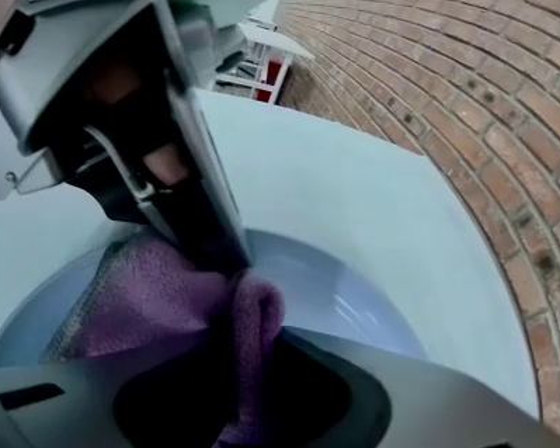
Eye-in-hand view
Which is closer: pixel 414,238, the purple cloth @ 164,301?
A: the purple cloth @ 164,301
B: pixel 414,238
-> A
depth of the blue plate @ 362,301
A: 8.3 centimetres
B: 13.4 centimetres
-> B
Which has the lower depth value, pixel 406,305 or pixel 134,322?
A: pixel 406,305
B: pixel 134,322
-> B
